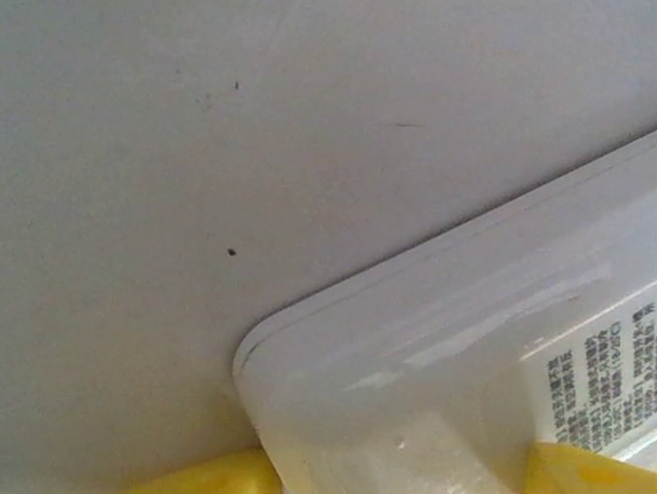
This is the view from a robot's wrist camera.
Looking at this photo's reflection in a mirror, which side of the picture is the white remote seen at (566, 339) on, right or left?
Left
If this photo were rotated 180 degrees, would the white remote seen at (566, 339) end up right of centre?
No
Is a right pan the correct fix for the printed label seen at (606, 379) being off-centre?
Yes
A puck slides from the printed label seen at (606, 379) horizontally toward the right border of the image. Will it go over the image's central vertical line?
No
